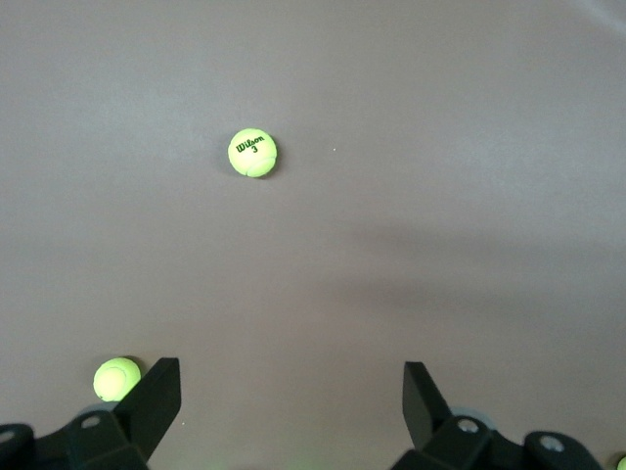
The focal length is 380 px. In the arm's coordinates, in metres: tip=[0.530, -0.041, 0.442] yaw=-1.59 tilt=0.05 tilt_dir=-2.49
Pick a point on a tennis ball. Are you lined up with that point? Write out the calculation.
Tennis ball: at (252, 152)
Where the gripper would land: (301, 242)
Gap right in the image ≈ -0.063 m
Gap up in the image ≈ 0.137 m
Image right, in the arm's axes = (cos(yaw), sin(yaw)) = (cos(-1.59), sin(-1.59)) = (-0.019, -1.000)
Image up, in the arm's axes = (-sin(yaw), cos(yaw)) = (1.000, -0.019)
Move = gap right * image right + gap up * image up = -0.063 * (-0.019, -1.000) + 0.137 * (1.000, -0.019) = (0.138, 0.060) m
Target = tip + move = (0.530, -0.041) + (0.138, 0.060) = (0.668, 0.019) m
Length of the move = sqrt(0.138^2 + 0.060^2) = 0.150 m
Lined up (within 0.02 m)? 0.150 >= 0.02, so no
